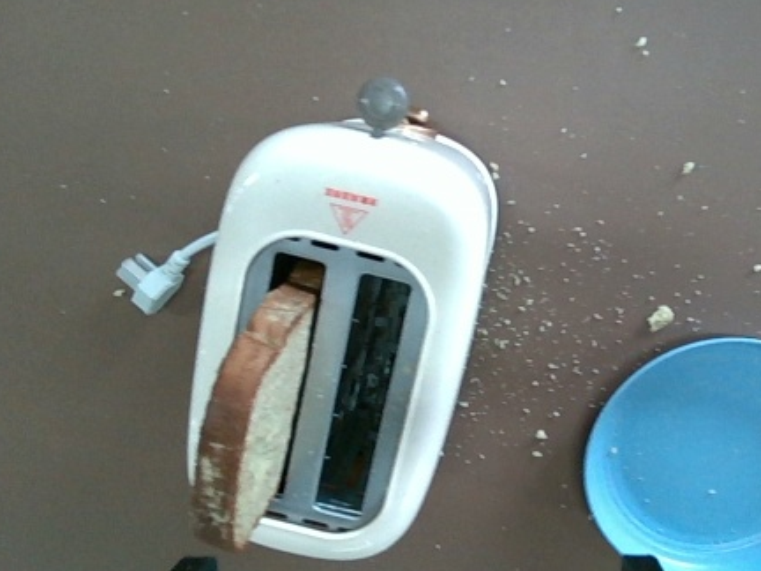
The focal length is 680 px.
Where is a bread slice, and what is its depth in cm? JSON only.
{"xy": [251, 415], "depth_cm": 26.4}
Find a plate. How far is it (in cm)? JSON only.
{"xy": [728, 453], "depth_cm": 50.2}
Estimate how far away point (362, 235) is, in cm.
31.1
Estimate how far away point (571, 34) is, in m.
0.435
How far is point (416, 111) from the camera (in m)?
0.406
